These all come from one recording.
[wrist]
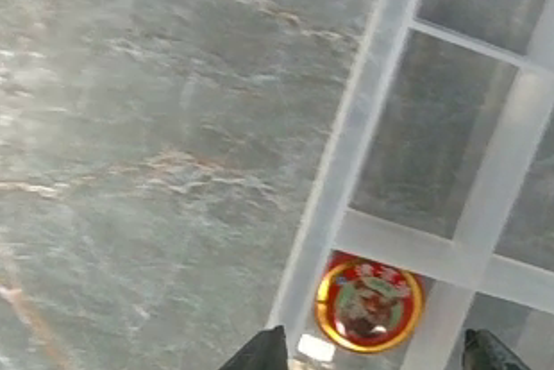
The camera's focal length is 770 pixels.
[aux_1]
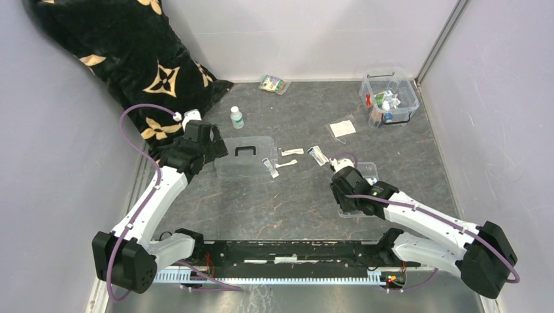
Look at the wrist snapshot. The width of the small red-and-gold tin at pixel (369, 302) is 25 mm.
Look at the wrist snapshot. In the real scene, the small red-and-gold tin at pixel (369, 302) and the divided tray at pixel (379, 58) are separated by 56 mm, point to point.
